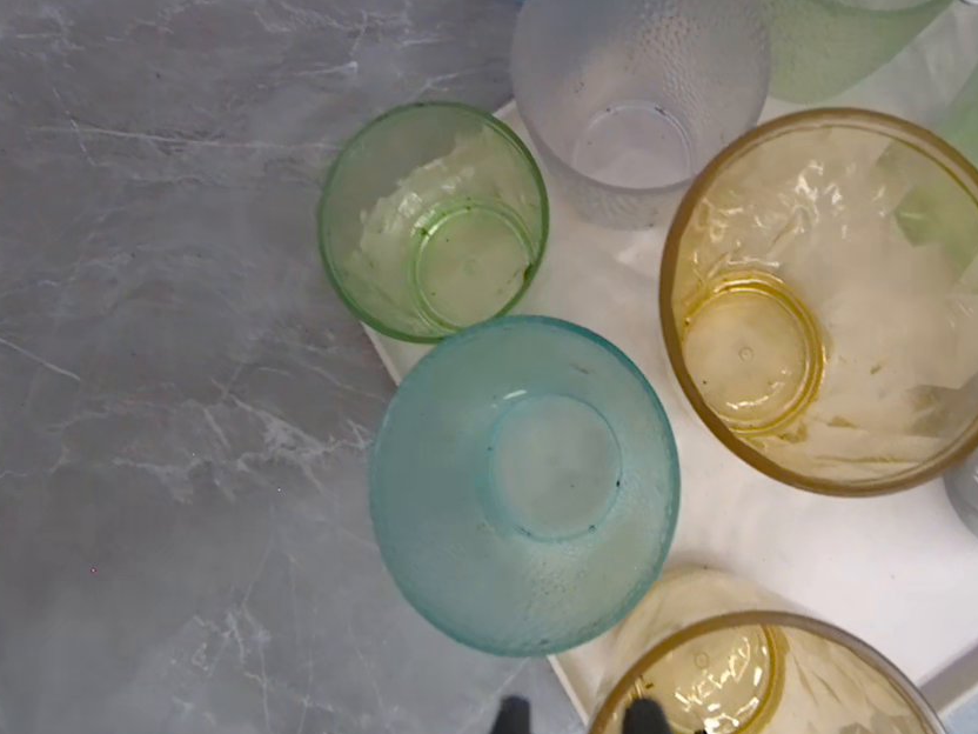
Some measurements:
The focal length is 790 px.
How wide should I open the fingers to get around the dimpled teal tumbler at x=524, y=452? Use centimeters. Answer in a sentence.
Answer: I'd say 8cm.
